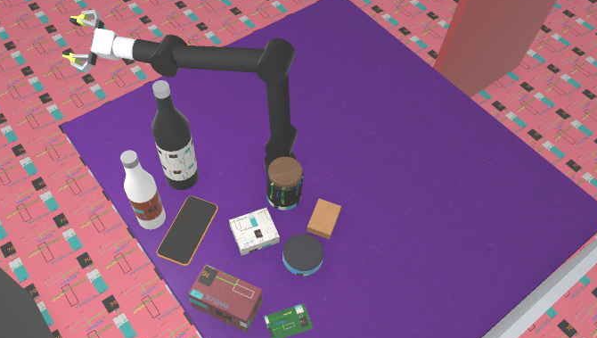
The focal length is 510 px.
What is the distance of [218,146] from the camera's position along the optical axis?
1233mm

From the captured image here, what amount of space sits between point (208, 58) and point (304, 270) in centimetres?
46.0

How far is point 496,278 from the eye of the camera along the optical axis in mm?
1081

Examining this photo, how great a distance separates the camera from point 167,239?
3.533 feet

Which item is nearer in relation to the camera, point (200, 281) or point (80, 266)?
point (200, 281)

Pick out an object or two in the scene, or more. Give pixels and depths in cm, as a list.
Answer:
- bottle (142, 193): 98.0 cm
- phone (187, 231): 109.0 cm
- box (225, 298): 94.3 cm

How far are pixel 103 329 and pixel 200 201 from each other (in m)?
0.80

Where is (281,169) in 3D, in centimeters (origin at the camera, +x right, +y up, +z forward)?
(-3.7, 0.0, 107.6)

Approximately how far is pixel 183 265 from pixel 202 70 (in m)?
0.57

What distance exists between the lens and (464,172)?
1.23 meters

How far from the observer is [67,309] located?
166.6cm

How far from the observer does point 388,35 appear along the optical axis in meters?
1.49

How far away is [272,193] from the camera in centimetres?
109.7

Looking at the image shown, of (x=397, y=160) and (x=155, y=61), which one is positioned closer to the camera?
(x=155, y=61)

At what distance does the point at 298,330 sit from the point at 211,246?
257 mm

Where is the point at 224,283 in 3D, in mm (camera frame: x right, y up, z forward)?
(-141, -218, 960)

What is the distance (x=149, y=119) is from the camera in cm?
126.9
